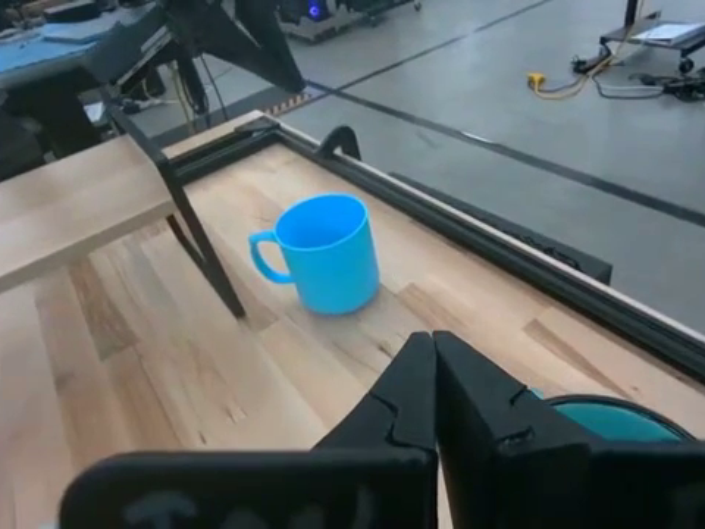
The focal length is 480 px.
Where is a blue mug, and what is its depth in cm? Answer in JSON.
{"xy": [325, 278], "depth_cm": 41.9}
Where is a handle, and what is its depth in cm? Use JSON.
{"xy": [259, 237], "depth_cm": 44.6}
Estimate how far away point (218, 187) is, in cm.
71.0
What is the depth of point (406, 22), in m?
4.324
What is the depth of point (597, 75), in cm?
283.0
